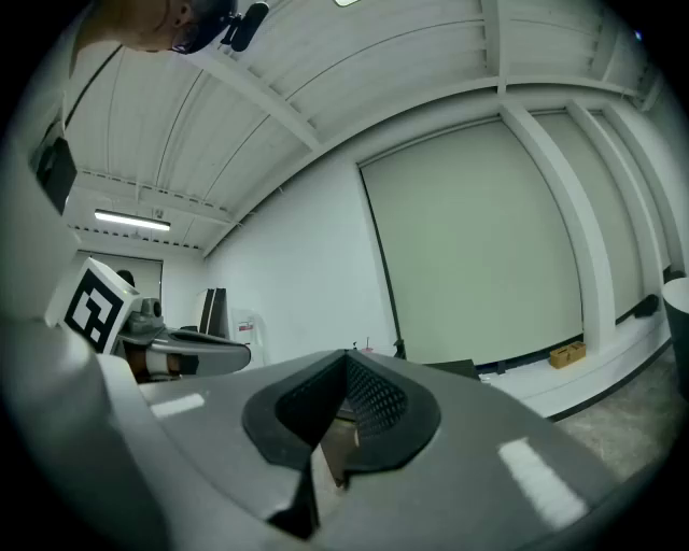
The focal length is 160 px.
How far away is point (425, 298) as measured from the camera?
112.9cm

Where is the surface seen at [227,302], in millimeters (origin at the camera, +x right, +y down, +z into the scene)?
(-1989, 509, 2240)

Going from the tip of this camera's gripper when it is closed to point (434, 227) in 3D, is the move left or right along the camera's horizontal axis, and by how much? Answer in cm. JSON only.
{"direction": "right", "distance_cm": 64.0}

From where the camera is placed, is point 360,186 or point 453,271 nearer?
point 453,271

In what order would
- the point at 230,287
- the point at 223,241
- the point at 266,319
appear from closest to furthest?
the point at 266,319 < the point at 230,287 < the point at 223,241

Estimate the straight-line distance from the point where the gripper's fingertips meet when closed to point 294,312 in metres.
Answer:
1.524

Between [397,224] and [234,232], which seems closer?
[397,224]

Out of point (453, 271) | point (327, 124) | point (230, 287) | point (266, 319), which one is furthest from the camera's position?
point (230, 287)

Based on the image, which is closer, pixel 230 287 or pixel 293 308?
pixel 293 308

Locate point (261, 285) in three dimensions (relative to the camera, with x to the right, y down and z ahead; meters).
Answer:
(-1.064, 0.168, 1.786)

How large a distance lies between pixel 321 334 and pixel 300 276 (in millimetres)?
565

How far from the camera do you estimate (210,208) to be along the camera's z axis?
182.1 centimetres

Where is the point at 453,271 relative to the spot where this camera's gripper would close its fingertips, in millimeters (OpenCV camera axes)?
(742, -53, 930)

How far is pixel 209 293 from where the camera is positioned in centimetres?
211.2

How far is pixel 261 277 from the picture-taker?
179.9 cm

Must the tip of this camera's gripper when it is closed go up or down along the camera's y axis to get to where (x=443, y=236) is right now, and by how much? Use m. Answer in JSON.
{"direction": "up", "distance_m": 0.314}

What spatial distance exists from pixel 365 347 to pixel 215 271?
3.116m

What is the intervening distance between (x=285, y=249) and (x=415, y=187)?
135.7 cm

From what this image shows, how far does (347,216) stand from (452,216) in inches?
32.40

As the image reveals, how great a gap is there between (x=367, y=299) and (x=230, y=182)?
2.128 m

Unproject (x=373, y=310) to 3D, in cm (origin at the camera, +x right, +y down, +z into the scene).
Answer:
(16.4, 27.9, 113.7)

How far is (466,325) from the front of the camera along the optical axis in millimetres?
965

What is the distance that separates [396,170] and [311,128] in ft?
2.899

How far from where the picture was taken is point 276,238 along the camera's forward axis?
1.712 m

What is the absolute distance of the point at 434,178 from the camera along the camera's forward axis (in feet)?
3.667

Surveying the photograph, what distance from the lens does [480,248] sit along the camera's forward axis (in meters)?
0.944

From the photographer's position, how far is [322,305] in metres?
1.346
